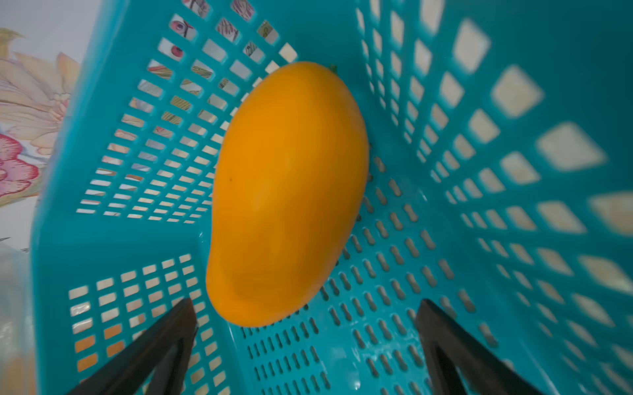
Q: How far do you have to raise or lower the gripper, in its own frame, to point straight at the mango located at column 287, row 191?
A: In the gripper's frame, the vertical correction needed to align with the mango located at column 287, row 191 is 4.9 cm up.
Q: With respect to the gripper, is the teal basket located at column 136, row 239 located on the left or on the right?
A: It's left for the teal basket located at column 136, row 239.
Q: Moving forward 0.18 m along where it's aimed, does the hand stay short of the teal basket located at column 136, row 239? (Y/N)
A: N
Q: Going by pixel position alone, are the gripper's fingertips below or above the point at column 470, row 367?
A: The gripper's fingertips appear above the point at column 470, row 367 in the 2D image.
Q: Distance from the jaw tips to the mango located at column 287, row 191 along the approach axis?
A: Roughly 1.4 cm ahead of the tips.
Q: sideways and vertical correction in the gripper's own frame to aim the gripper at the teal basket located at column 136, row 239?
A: It's 14.0 cm left and 2.5 cm down in the gripper's frame.
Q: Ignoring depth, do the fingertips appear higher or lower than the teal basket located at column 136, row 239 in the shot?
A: In the shot, the fingertips appear lower than the teal basket located at column 136, row 239.
